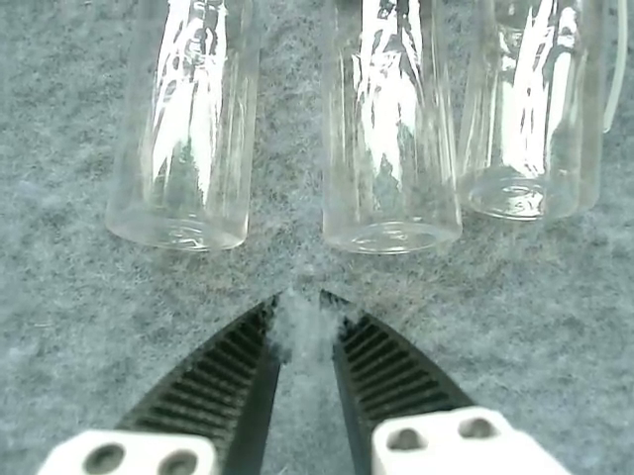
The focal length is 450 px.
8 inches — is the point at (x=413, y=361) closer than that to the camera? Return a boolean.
true
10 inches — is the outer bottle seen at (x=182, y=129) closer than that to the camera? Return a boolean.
true
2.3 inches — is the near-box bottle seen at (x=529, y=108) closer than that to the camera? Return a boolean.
false
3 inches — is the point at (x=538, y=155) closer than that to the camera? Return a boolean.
false
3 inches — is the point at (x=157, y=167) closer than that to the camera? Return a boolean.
false
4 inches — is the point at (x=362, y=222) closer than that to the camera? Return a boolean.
false
